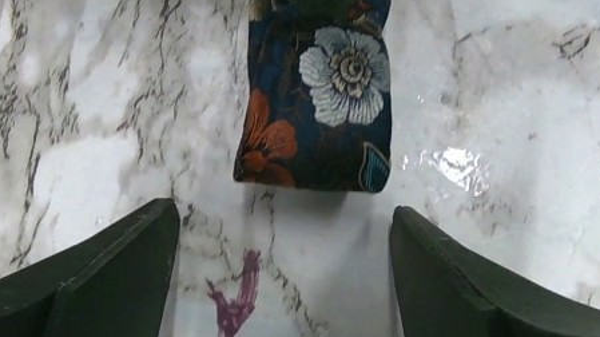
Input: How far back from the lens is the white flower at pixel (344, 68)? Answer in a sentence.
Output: From the lens, the white flower at pixel (344, 68) is about 12.1 centimetres away.
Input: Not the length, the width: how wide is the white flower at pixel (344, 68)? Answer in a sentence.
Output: The breadth of the white flower at pixel (344, 68) is about 2.0 centimetres.
